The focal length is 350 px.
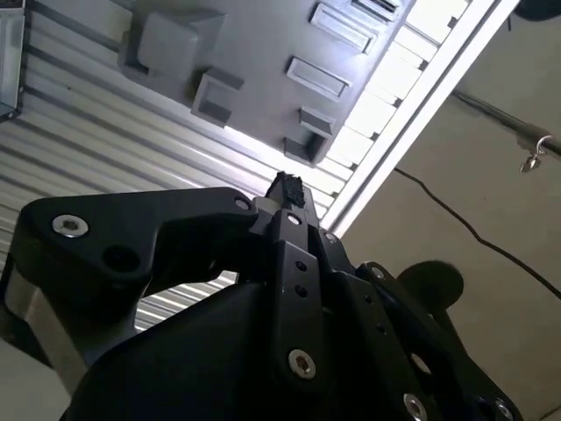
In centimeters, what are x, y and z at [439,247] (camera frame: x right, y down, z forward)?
(67.9, 16.1, 146.3)

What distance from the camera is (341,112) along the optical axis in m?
0.342

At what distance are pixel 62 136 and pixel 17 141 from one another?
0.052 meters

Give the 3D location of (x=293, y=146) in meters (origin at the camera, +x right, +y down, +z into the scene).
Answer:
(0.014, -0.063, 0.345)

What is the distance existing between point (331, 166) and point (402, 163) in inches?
37.91

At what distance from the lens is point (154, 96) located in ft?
1.132

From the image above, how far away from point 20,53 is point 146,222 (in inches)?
13.73

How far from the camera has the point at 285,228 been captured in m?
0.109

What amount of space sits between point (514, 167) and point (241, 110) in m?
1.286

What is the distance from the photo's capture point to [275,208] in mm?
134

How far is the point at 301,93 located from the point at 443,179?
44.17 inches

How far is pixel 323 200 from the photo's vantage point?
0.404 m

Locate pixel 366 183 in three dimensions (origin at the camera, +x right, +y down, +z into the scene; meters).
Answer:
(0.098, -0.029, 0.391)

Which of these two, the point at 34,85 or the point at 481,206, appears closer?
the point at 34,85

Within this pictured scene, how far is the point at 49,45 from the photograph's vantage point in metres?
0.322

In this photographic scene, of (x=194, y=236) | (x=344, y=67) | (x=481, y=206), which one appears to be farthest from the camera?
(x=481, y=206)

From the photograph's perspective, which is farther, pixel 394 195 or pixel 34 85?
pixel 394 195

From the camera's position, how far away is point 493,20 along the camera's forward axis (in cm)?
30.2

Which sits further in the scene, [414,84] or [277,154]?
[277,154]

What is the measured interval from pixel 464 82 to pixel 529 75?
20.2cm

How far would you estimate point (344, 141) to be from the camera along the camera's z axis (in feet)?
1.199

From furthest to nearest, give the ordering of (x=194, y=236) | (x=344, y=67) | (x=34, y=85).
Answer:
(x=34, y=85) → (x=344, y=67) → (x=194, y=236)

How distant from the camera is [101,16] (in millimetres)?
308
